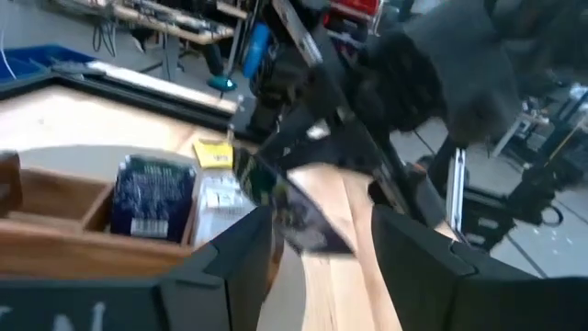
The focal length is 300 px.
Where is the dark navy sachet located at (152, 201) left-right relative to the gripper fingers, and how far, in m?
0.140 left
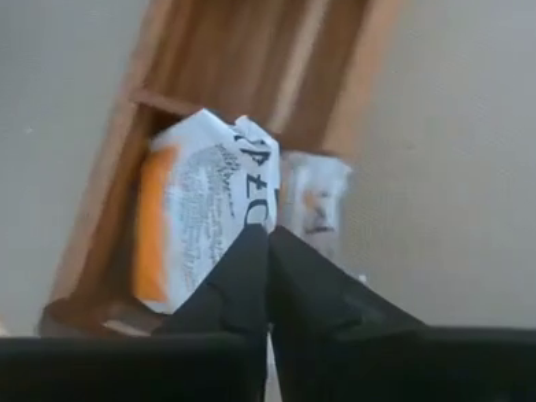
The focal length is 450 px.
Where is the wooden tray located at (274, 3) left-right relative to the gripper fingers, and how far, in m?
0.011 right
